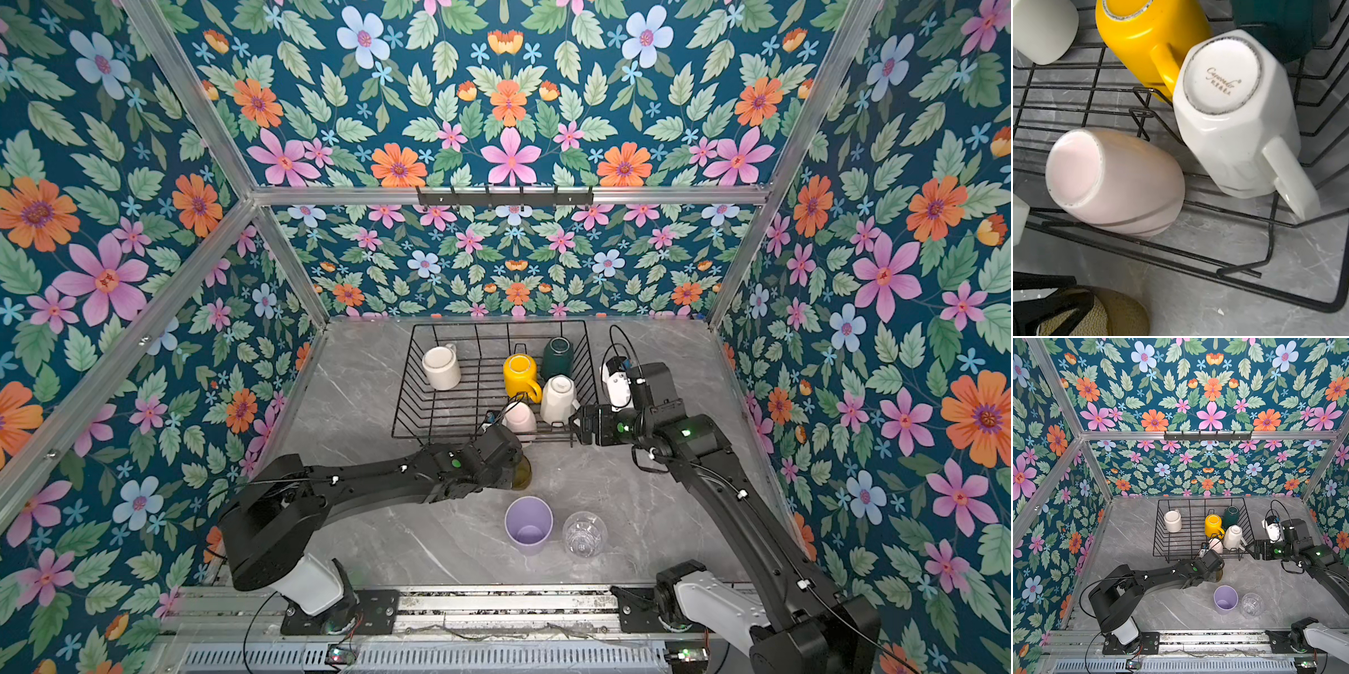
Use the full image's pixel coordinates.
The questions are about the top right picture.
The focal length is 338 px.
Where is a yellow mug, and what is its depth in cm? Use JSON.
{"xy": [1145, 13], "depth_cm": 24.5}
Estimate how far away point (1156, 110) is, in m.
0.373
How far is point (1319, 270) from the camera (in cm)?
28.0
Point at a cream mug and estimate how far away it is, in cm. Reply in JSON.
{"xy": [1024, 8], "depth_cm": 35.5}
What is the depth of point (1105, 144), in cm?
23.5
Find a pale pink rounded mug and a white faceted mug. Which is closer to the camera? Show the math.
Pale pink rounded mug: pixel (1118, 191), depth ≈ 23.9 cm
White faceted mug: pixel (1238, 128), depth ≈ 19.0 cm
Compare the depths: 19.0 < 23.9
Closer to the camera: white faceted mug
